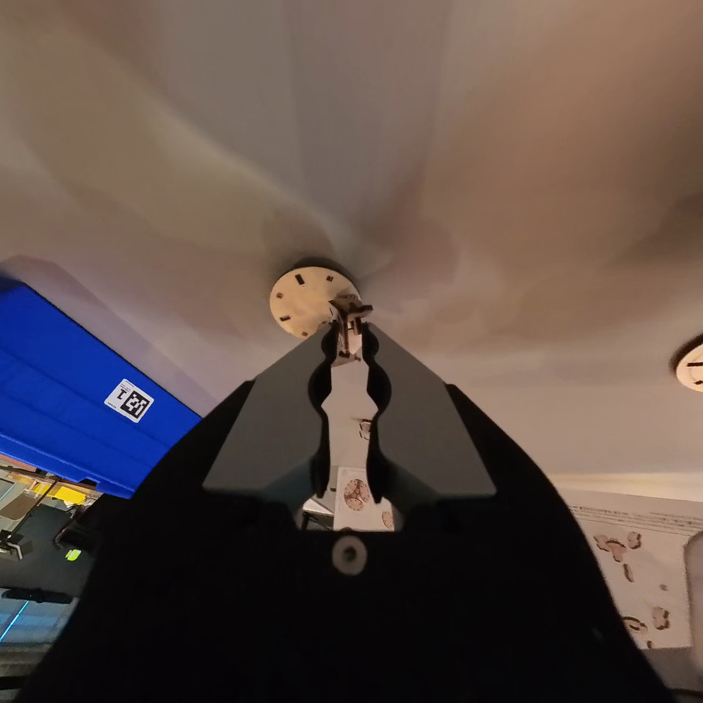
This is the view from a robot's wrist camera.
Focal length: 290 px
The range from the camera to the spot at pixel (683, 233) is 108 mm.
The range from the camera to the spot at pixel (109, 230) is 177 mm.
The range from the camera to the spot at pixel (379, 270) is 152 mm.
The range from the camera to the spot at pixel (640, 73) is 83 mm.
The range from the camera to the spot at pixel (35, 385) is 248 mm.
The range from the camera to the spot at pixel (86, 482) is 2668 mm.
